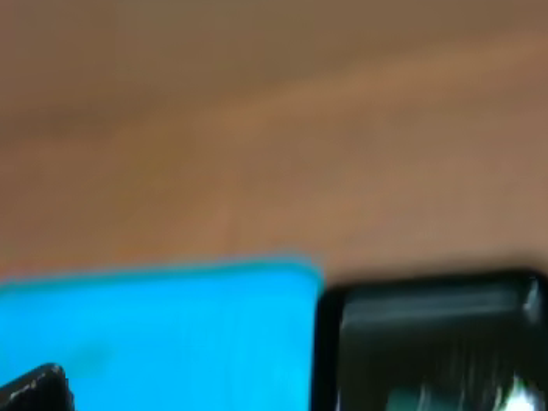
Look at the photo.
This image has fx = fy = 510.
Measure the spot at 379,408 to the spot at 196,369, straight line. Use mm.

162 mm

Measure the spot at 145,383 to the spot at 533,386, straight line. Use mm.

315 mm

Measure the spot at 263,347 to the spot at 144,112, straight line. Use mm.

420 mm

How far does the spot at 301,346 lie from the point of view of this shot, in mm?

420 mm

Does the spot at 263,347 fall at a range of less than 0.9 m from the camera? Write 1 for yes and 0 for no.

1

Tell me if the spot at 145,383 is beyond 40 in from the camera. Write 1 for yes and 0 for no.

0

